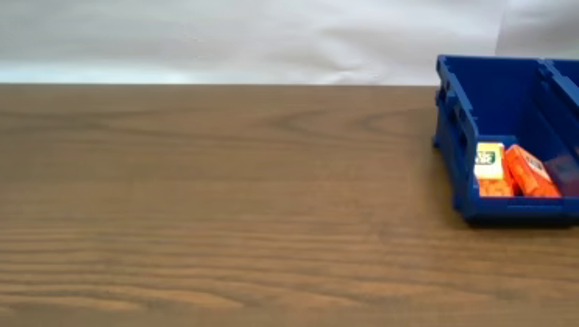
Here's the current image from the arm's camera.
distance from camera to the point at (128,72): 63.1 cm
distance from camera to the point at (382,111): 55.2 cm
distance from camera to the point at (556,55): 57.4 cm
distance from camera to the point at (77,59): 62.9 cm
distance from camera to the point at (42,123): 55.0 cm
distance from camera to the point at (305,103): 57.2 cm
